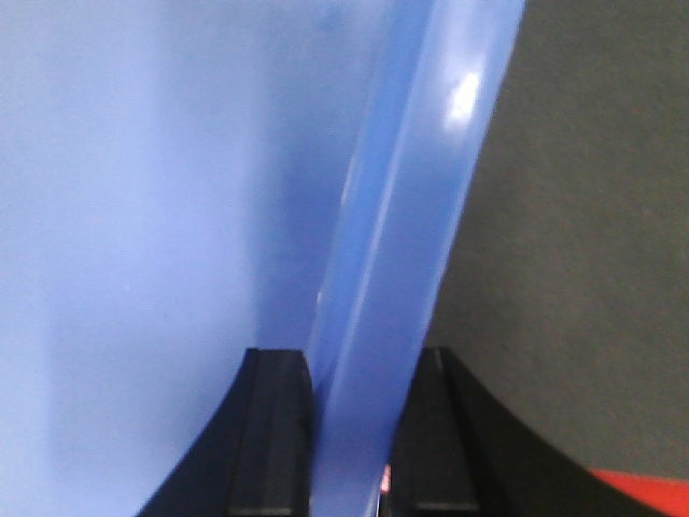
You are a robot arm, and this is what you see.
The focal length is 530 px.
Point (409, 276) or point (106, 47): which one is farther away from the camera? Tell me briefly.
Point (106, 47), I'd say.
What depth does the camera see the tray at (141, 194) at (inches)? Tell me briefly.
Approximately 5.7in.
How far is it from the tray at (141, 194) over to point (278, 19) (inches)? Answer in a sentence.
It's about 2.3in.
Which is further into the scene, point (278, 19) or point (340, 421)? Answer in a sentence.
Point (278, 19) is deeper.
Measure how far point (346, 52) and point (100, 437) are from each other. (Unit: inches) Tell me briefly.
Somewhere around 5.2in.
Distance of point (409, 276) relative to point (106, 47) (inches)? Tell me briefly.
About 4.0in, straight-line.
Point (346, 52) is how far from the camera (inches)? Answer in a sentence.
The camera is 5.5in from point (346, 52).
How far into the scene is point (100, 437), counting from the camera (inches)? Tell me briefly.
Looks like 6.2in.
